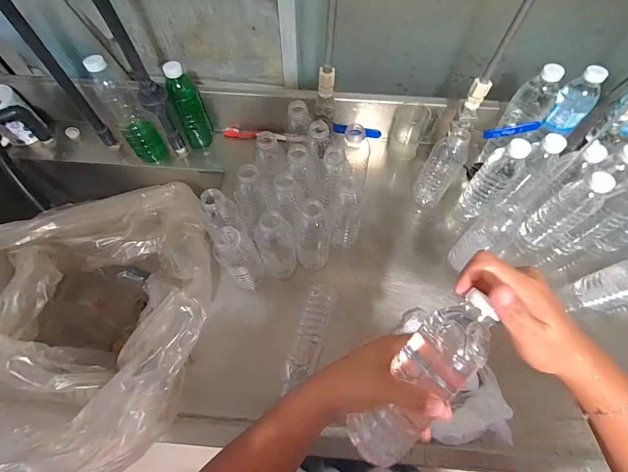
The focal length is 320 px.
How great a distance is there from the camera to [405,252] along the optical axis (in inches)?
27.82

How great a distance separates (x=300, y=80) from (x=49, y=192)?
2.249 ft

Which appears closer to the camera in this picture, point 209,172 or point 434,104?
point 434,104

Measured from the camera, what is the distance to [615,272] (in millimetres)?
497

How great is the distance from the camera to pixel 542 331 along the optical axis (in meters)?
0.243

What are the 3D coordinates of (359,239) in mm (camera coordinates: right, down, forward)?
(86, 6, 603)

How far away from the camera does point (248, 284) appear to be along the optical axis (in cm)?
55.5

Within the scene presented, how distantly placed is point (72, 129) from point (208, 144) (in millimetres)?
294

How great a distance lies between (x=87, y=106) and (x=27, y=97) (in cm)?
21.8

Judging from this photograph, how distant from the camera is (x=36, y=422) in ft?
1.532

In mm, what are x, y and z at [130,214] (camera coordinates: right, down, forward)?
(-383, -45, 670)

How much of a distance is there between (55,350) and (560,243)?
2.843 ft

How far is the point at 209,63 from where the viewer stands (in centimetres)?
74.7

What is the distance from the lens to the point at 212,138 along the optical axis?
733 millimetres

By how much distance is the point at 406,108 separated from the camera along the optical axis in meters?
0.634

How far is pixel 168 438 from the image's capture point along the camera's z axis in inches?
16.55

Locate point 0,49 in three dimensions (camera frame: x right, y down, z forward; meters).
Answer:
(-0.737, -0.439, 0.755)

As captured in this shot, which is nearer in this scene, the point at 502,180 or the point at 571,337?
the point at 571,337

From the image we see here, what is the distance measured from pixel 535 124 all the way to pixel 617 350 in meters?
0.386

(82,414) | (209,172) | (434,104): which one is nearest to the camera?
(82,414)

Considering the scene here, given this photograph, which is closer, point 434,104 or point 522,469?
point 522,469

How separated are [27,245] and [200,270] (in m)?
0.386

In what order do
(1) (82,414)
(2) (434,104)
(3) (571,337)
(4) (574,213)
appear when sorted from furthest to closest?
1. (2) (434,104)
2. (4) (574,213)
3. (1) (82,414)
4. (3) (571,337)
